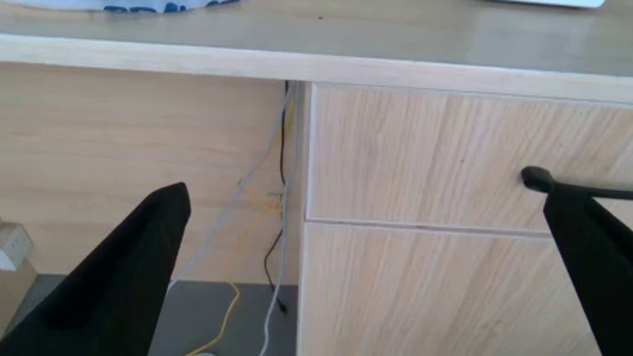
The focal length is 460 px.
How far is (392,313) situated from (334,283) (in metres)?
0.082

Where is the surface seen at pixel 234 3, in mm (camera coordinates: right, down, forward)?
(-56, -119, 332)

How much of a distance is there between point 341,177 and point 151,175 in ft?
2.404

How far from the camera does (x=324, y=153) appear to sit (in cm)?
34.4

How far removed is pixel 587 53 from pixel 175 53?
10.58 inches

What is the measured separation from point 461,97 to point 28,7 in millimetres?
280

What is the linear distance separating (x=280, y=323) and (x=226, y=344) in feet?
0.461

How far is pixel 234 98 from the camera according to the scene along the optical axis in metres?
0.857

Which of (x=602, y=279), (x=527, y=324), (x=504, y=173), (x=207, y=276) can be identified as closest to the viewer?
(x=602, y=279)

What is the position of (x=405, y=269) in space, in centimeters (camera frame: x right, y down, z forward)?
(8.7, 9.1, 44.4)

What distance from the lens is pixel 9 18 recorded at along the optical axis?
29.8cm

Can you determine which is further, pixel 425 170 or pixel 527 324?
pixel 527 324

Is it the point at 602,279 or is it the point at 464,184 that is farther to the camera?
the point at 464,184

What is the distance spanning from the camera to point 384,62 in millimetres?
288

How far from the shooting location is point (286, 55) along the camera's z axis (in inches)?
11.22

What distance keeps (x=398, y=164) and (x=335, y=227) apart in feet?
0.296

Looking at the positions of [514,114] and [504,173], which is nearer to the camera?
[514,114]

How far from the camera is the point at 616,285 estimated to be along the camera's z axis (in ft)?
0.311

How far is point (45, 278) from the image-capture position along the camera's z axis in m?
1.226

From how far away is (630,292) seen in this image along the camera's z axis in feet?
0.296

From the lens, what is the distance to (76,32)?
0.946 feet

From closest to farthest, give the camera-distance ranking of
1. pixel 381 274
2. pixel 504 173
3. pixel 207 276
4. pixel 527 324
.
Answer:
pixel 504 173
pixel 381 274
pixel 527 324
pixel 207 276

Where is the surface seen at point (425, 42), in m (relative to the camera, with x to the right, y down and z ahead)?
(0.070, -0.087, 0.307)
